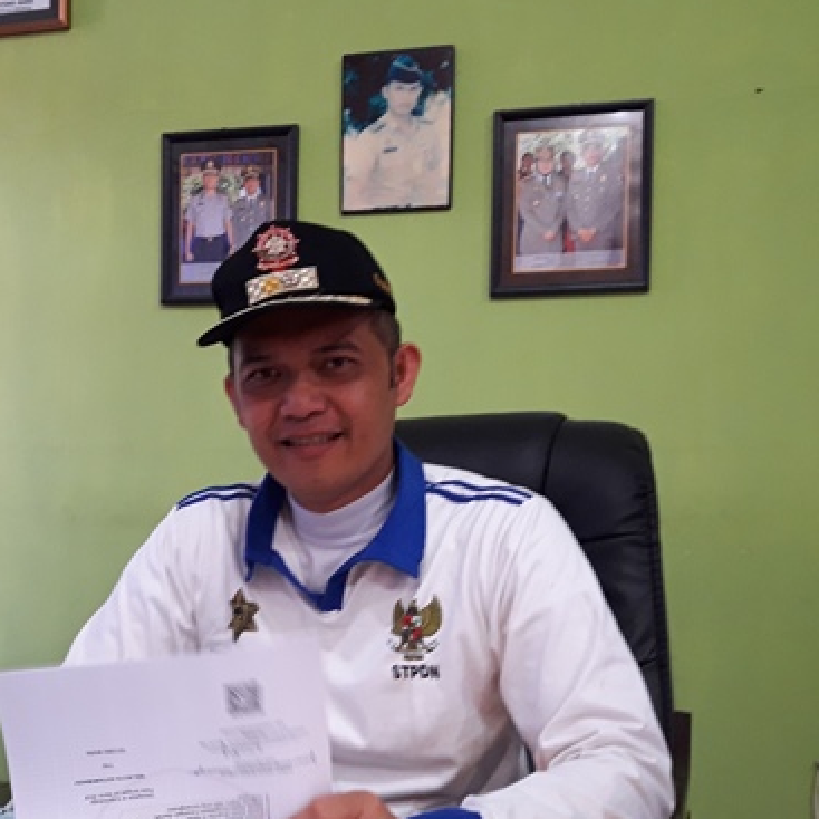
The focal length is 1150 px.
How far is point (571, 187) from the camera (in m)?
2.067
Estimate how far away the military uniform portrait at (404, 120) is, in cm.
217.4
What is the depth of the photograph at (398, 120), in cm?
217.4
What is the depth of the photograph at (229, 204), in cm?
226.8
